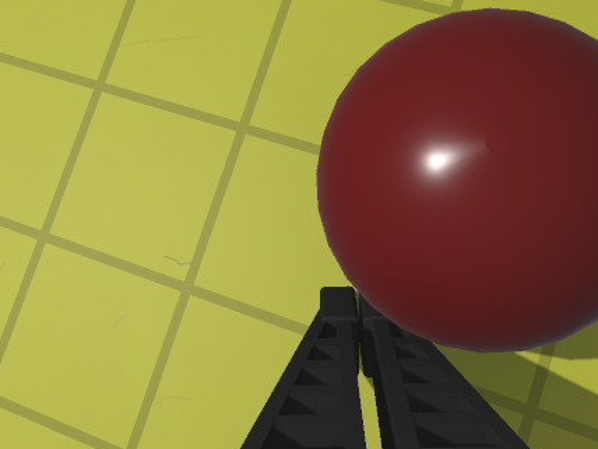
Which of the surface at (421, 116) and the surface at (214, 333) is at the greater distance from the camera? Looks like the surface at (214, 333).
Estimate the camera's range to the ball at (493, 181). The depth is 0.082 m.
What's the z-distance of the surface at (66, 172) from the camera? I'd estimate 0.158 m.
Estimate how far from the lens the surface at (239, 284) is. Estimated at 0.146 m.
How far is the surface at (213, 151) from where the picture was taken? Looks like 0.151 m.
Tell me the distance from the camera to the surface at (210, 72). It's about 0.153 m away.
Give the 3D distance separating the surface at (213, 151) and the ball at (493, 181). Looks like 0.083 m.
